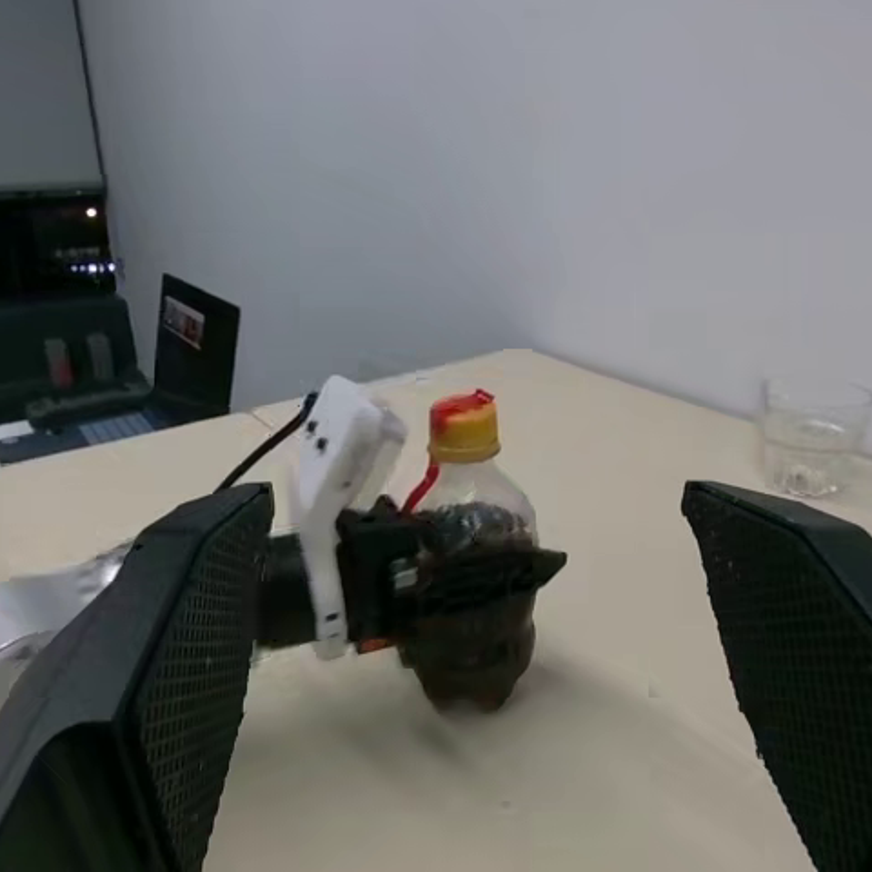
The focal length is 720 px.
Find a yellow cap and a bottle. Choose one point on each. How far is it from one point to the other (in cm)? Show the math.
Yellow cap: pixel (462, 422), depth ≈ 32.7 cm
Bottle: pixel (471, 658), depth ≈ 32.6 cm
Offset across the image ≈ 10.8 cm
Depth offset = 32.7 − 32.6 = 0.1 cm
Distance = √(offset across the image² + depth offset²) = √(10.8² + 0.1²) = 10.8 cm
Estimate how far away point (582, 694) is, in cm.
37.6
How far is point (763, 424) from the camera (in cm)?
56.9
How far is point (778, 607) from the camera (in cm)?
7.8
